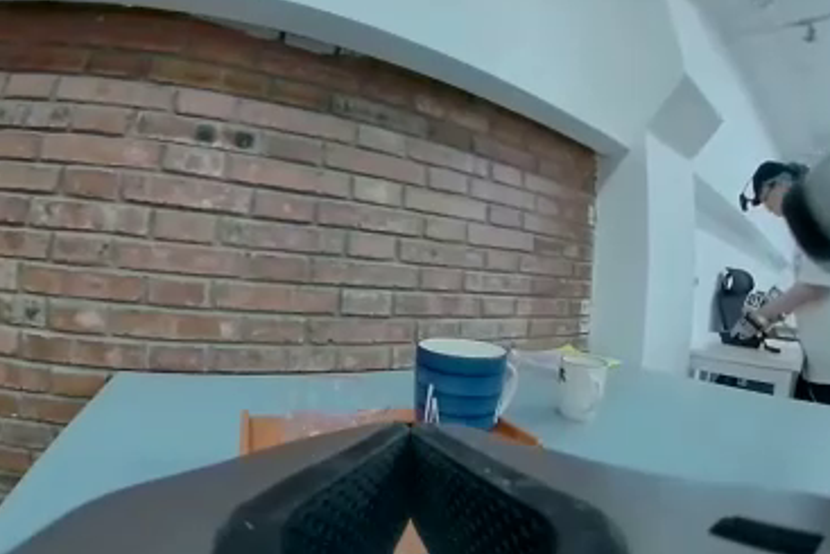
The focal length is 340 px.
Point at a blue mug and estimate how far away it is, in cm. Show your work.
Position in the image: (460, 378)
Opposite edges: (415, 384), (505, 384)
Size in pixels = 505 - 415 = 90 px
Actual size: about 7.0 cm
Depth = focal length * actual size / size in pixels = 340 * 7.0 / 90 = 26.4 cm
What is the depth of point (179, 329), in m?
0.532
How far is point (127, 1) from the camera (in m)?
0.422
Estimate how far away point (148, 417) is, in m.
0.361
